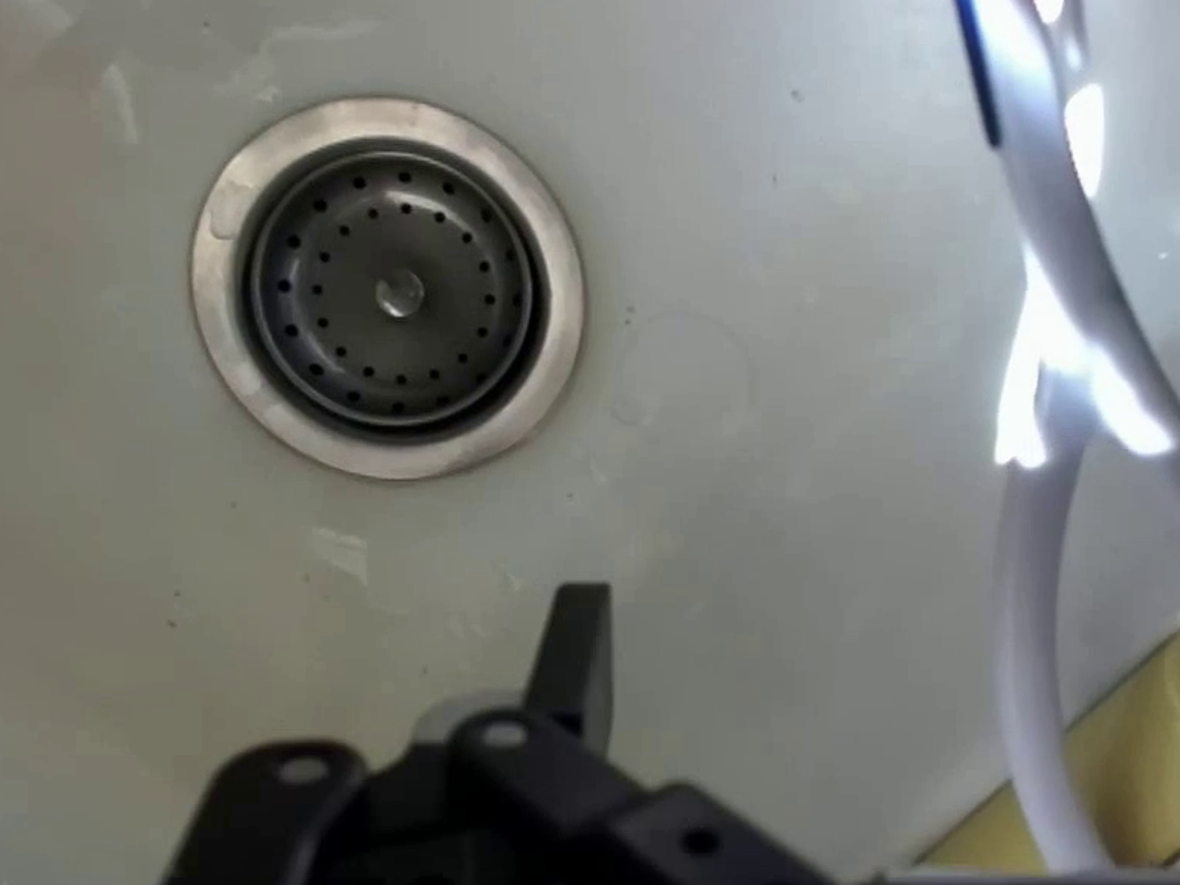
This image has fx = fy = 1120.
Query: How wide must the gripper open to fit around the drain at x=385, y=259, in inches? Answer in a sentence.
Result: A gripper closing on the drain at x=385, y=259 needs an opening of about 4.3 inches.
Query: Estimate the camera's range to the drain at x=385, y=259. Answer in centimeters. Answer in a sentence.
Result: Seen from the camera, the drain at x=385, y=259 lies at a depth of 32.6 centimeters.
